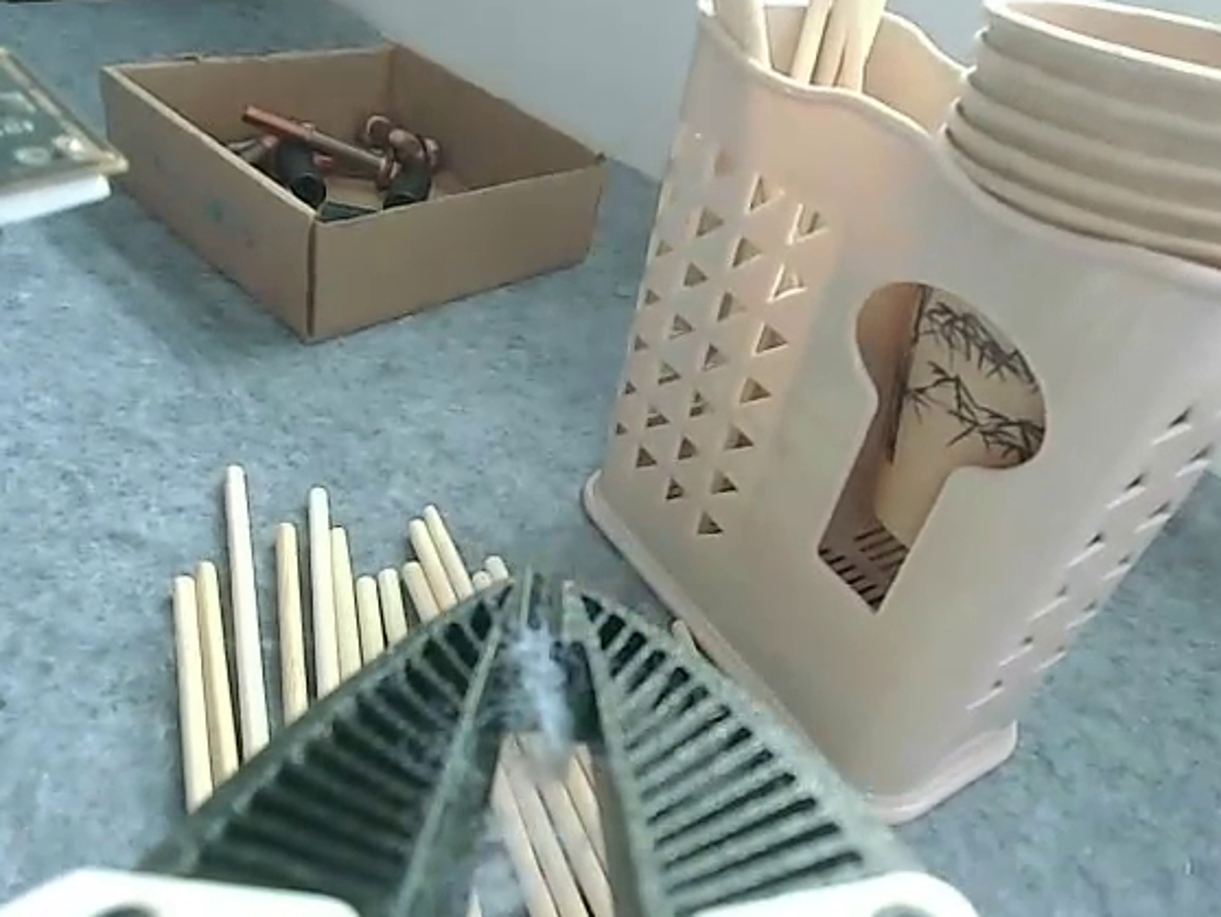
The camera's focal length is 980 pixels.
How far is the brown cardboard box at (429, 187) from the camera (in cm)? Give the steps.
Physical size ≈ 19.2 cm
Opposite edges: (144, 204), (602, 177)
Apparent size = √((602 - 144)² + (204 - 177)²) = 459 px
Depth = focal length · physical size / apparent size = 980 · 19.2 / 459 = 41.0 cm
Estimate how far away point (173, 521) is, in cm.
28.1
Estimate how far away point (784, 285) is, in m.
0.231
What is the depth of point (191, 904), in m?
0.070
